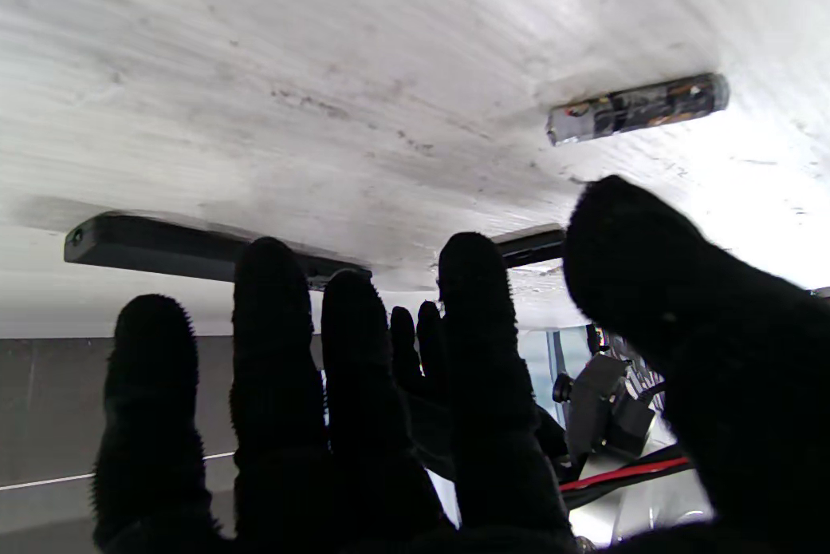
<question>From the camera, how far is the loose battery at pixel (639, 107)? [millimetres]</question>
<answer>~112 mm</answer>
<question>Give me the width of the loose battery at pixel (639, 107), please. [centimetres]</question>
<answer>~1.1 cm</answer>
